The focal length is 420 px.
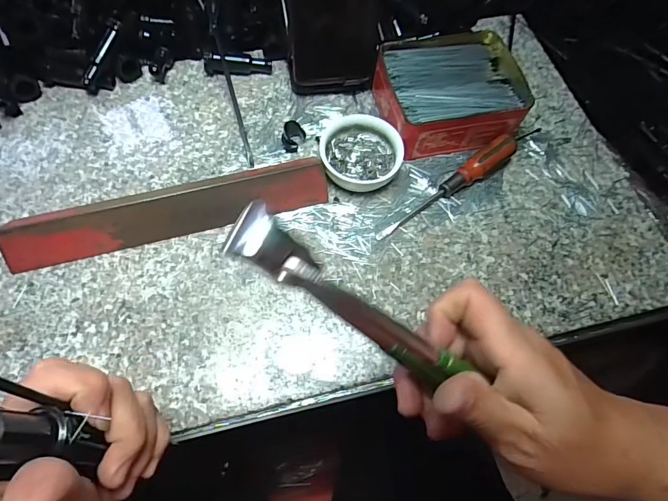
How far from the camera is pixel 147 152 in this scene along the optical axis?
1.238ft

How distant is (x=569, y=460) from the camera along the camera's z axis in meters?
0.18

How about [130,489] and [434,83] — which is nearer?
[130,489]

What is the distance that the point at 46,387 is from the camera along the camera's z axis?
16.7 cm

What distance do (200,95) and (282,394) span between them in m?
0.30

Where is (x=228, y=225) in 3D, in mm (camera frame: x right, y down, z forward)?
(-90, -21, 351)

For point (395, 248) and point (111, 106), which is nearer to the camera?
point (395, 248)

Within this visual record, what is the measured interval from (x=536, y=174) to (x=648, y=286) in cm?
13.1

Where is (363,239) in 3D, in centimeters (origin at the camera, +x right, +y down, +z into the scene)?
(2.5, -1.0, 35.5)

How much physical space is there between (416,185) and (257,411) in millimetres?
234

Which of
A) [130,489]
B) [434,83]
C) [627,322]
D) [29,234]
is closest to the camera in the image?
[130,489]

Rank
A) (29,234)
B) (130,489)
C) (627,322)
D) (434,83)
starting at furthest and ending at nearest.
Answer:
1. (434,83)
2. (627,322)
3. (29,234)
4. (130,489)

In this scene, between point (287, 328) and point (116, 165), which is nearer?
point (287, 328)

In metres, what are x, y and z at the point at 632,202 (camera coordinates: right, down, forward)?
(0.274, -0.044, 0.394)

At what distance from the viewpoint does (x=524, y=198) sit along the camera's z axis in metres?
0.39

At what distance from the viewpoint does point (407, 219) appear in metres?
0.37

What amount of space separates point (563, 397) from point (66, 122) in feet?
1.47

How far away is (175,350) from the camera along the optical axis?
1.001 ft

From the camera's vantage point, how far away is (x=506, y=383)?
0.19m

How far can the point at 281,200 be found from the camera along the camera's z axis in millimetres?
356

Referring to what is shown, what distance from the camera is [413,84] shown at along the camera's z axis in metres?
0.39

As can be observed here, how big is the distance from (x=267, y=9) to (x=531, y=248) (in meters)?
0.34

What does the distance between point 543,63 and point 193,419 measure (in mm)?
493
